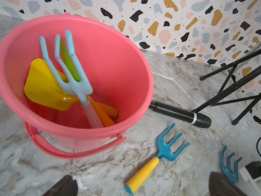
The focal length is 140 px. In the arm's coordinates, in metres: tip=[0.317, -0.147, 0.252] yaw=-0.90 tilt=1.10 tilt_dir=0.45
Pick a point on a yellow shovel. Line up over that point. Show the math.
Yellow shovel: pixel (42, 88)
Spot straight below the gripper: (96, 194)
Error right in the picture ≈ -0.126 m
Error up in the picture ≈ 0.134 m
Picture right, in the arm's axes = (cos(yaw), sin(yaw)) = (cos(-0.90), sin(-0.90)) = (0.622, -0.783)
Picture up, in the arm's axes = (-sin(yaw), cos(yaw)) = (0.783, 0.622)
Move = error right * picture right + error up * picture up = -0.126 * (0.622, -0.783) + 0.134 * (0.783, 0.622) = (0.027, 0.182) m
Target = tip + move = (0.317, -0.147) + (0.027, 0.182) = (0.344, 0.035) m
Distance to move = sqrt(0.027^2 + 0.182^2) = 0.184 m
Lined up before the move (within 0.02 m)? 0.184 >= 0.02, so no
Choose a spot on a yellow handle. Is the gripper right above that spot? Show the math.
Yellow handle: pixel (152, 160)
Spot straight below the gripper: (96, 194)
Error right in the picture ≈ 0.122 m
Error up in the picture ≈ 0.069 m
Picture right, in the arm's axes = (cos(yaw), sin(yaw)) = (cos(-0.90), sin(-0.90)) = (0.622, -0.783)
Picture up, in the arm's axes = (-sin(yaw), cos(yaw)) = (0.783, 0.622)
Move = error right * picture right + error up * picture up = 0.122 * (0.622, -0.783) + 0.069 * (0.783, 0.622) = (0.130, -0.053) m
Target = tip + move = (0.317, -0.147) + (0.130, -0.053) = (0.447, -0.200) m
Distance to move = sqrt(0.130^2 + (-0.053)^2) = 0.140 m
Lined up (within 0.02 m)? 0.140 >= 0.02, so no
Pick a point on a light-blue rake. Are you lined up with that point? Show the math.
Light-blue rake: pixel (81, 87)
Spot straight below the gripper: (96, 194)
Error right in the picture ≈ -0.069 m
Error up in the picture ≈ 0.144 m
Picture right, in the arm's axes = (cos(yaw), sin(yaw)) = (cos(-0.90), sin(-0.90)) = (0.622, -0.783)
Picture up, in the arm's axes = (-sin(yaw), cos(yaw)) = (0.783, 0.622)
Move = error right * picture right + error up * picture up = -0.069 * (0.622, -0.783) + 0.144 * (0.783, 0.622) = (0.070, 0.144) m
Target = tip + move = (0.317, -0.147) + (0.070, 0.144) = (0.387, -0.003) m
Distance to move = sqrt(0.070^2 + 0.144^2) = 0.160 m
Lined up (within 0.02 m)? 0.160 >= 0.02, so no
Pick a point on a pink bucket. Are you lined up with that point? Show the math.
Pink bucket: pixel (76, 17)
Spot straight below the gripper: (96, 194)
Error right in the picture ≈ -0.102 m
Error up in the picture ≈ 0.239 m
Picture right, in the arm's axes = (cos(yaw), sin(yaw)) = (cos(-0.90), sin(-0.90)) = (0.622, -0.783)
Picture up, in the arm's axes = (-sin(yaw), cos(yaw)) = (0.783, 0.622)
Move = error right * picture right + error up * picture up = -0.102 * (0.622, -0.783) + 0.239 * (0.783, 0.622) = (0.124, 0.229) m
Target = tip + move = (0.317, -0.147) + (0.124, 0.229) = (0.441, 0.082) m
Distance to move = sqrt(0.124^2 + 0.229^2) = 0.260 m
Lined up (within 0.02 m)? 0.260 >= 0.02, so no
